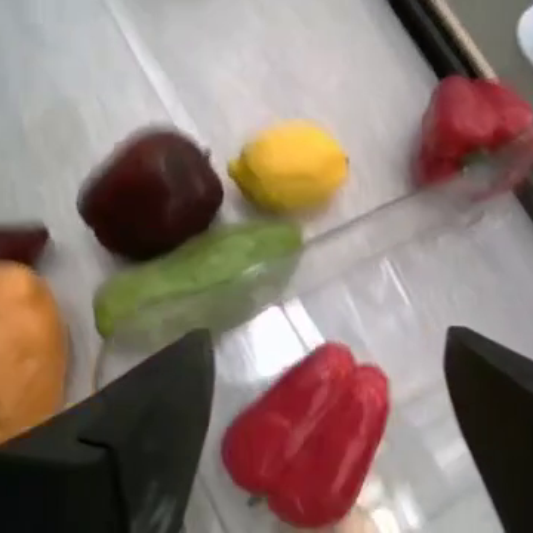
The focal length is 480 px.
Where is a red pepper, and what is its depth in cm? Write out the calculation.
Position in the image: (310, 430)
Edges: (265, 498), (369, 365)
Apparent span = √((369 - 265)² + (498 - 365)²) = 169 px
Actual span ≈ 7.8 cm
Depth = focal length × actual span / apparent span = 480 × 7.8 / 169 = 22.2 cm
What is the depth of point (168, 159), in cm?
24.9
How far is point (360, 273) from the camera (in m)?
0.311
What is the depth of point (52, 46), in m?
0.332
